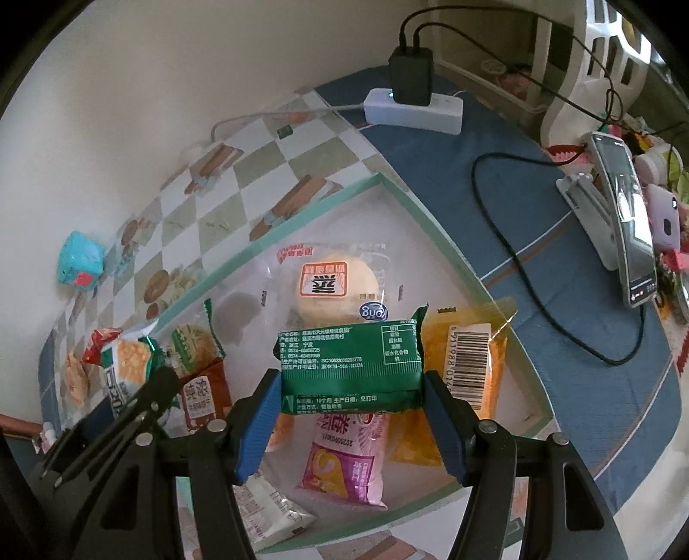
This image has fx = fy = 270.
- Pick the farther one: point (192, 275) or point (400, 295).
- Point (192, 275).
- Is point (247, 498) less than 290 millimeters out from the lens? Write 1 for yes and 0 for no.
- 1
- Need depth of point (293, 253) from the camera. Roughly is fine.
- Roughly 180 millimeters.
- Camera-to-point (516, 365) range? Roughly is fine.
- Roughly 154 millimeters.
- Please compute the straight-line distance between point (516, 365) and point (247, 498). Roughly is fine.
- Roughly 222 millimeters.
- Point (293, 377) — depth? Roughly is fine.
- Roughly 117 millimeters.
